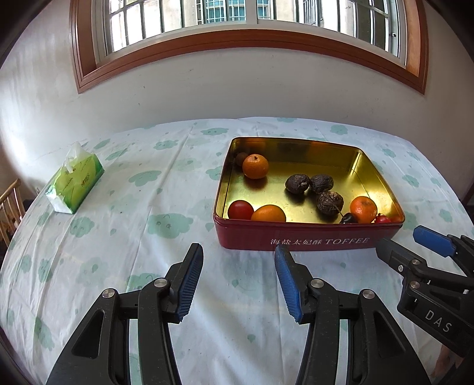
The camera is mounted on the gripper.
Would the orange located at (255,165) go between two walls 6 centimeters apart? yes
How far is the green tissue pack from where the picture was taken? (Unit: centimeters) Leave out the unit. 27.4
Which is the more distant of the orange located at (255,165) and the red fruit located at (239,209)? orange
